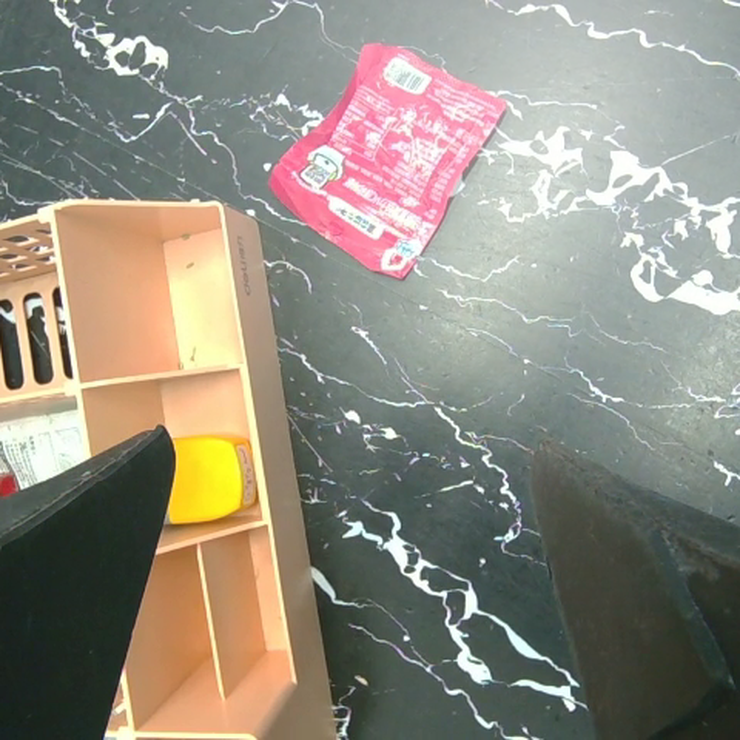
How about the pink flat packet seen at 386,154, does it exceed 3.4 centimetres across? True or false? True
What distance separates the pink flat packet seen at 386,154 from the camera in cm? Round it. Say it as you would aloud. Thirty-one centimetres
